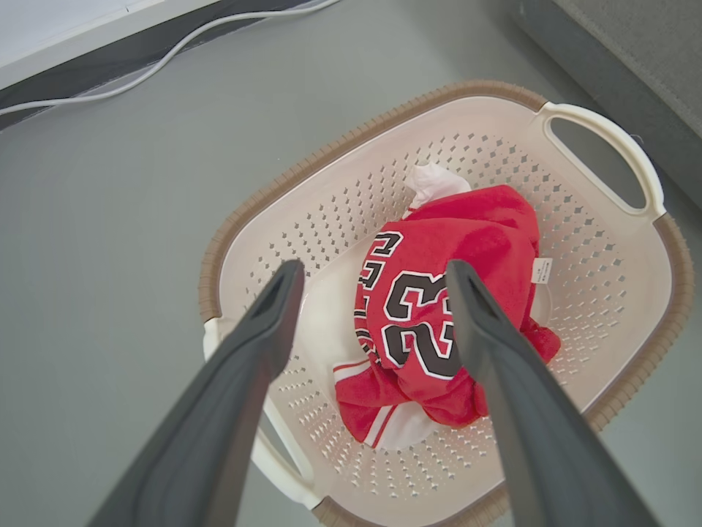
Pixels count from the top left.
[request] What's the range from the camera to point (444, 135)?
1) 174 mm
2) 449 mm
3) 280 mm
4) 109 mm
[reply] 3
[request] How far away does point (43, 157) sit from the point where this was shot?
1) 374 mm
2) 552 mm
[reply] 1
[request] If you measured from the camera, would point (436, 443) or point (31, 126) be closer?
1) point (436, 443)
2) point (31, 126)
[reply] 1
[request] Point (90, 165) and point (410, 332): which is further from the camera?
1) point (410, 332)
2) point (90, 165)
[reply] 2
